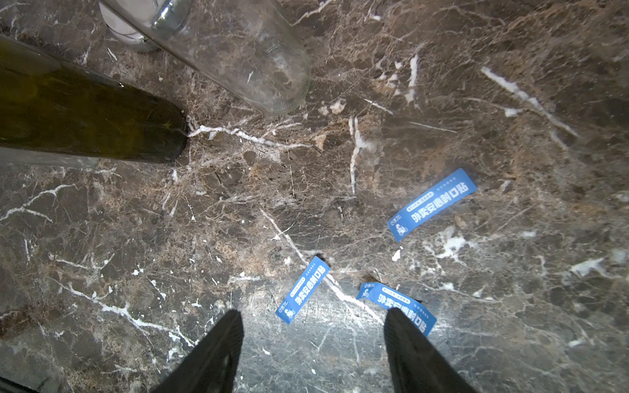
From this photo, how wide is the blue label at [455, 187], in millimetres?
approximately 20 millimetres
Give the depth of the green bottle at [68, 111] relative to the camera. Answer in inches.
approximately 6.8 inches
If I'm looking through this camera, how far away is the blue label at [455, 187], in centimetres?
approximately 18.4 centimetres
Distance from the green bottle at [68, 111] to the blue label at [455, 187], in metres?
approximately 0.317 metres
